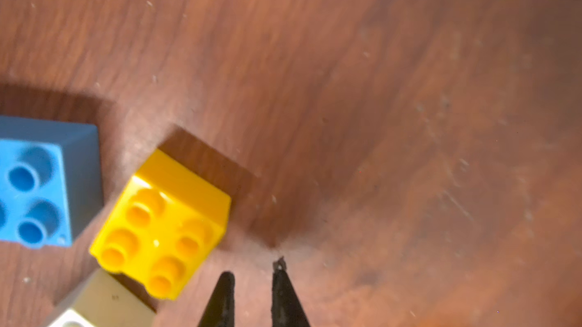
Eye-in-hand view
object width the yellow brick ... 3.0 cm
camera-to-yellow brick distance ... 7.9 cm
